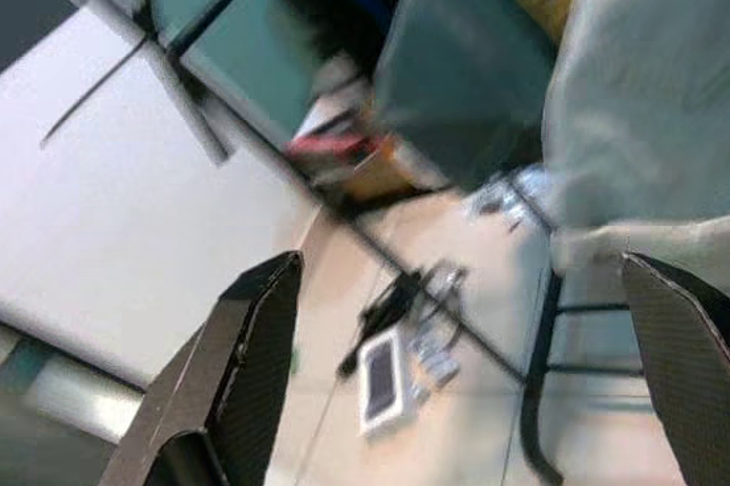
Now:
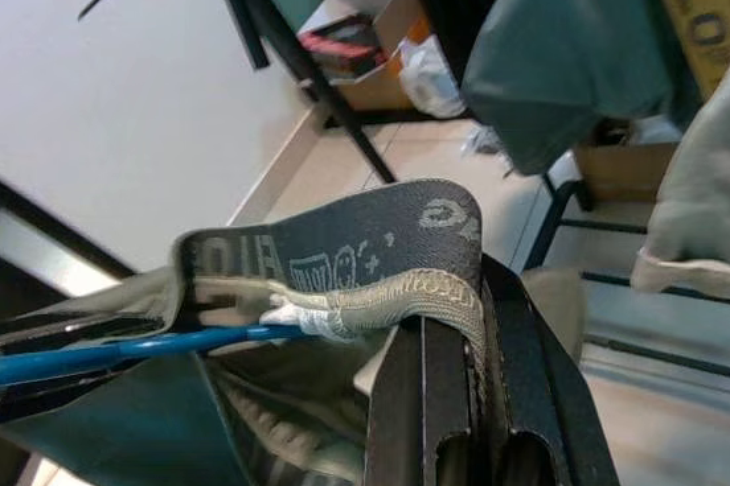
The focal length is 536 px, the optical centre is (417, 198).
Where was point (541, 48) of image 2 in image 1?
[434, 74]
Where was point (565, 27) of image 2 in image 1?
[449, 51]
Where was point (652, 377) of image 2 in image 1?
hidden
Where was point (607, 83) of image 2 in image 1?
[505, 93]
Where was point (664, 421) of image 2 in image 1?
hidden
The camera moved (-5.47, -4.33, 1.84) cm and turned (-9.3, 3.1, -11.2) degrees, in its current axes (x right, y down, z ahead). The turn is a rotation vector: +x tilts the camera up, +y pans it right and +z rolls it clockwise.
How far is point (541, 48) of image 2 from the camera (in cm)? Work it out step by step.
Match in image 1: (434, 74)
Lens distortion: small
Corrected for the turn = (434, 74) rotated by (9.3, -3.1, 11.2) degrees = (439, -18)
Disparity in x = 439 − 541 = -102 px
Pixels from centre = 439 − 417 = 22 px
Depth = (focal length × move right − pixels from centre × move ahead) ÷ disparity = (536 × (-5.47) − 22 × 1.84) ÷ (-102) = (-2931.92 − 40.48) ÷ (-102) = -2972.4 ÷ (-102) = 29.1 cm
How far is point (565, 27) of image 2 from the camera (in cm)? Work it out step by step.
Match in image 1: (449, 51)
Lens distortion: small
Corrected for the turn = (449, 51) rotated by (9.3, -3.1, 11.2) degrees = (459, -40)
Disparity in x = 459 − 565 = -106 px
Pixels from centre = 459 − 417 = 42 px
Depth = (focal length × move right − pixels from centre × move ahead) ÷ disparity = (536 × (-5.47) − 42 × 1.84) ÷ (-106) = (-2931.92 − 77.28) ÷ (-106) = -3009.2 ÷ (-106) = 28.4 cm
